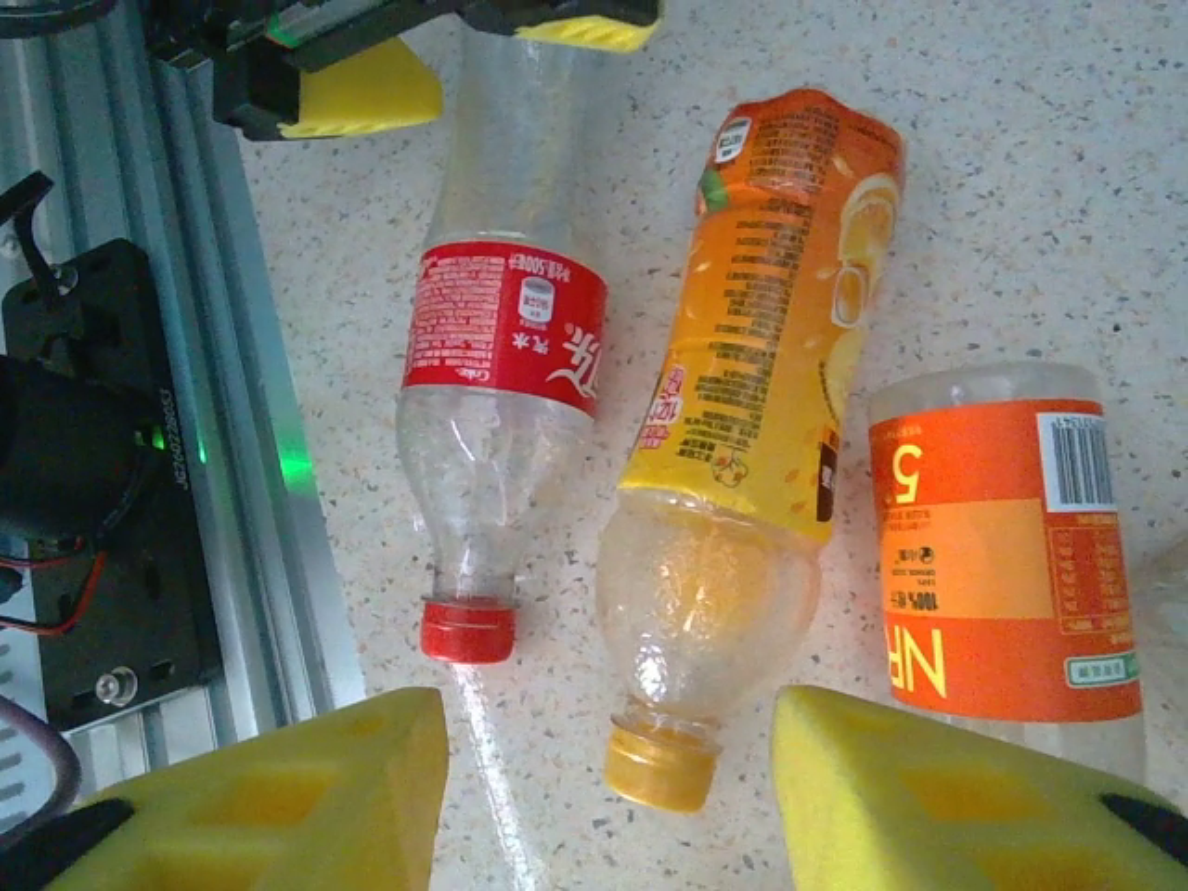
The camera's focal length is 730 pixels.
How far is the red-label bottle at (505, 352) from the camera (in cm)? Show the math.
Real size ~ 5.9 cm
Opposite edges: (411, 337), (598, 367)
Size in pixels = sqrt((598 - 411)**2 + (367 - 337)**2) = 189 px
Depth = focal length * real size / size in pixels = 730 * 5.9 / 189 = 22.8 cm
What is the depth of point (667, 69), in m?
0.289
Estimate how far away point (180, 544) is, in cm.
27.9
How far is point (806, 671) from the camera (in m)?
0.230
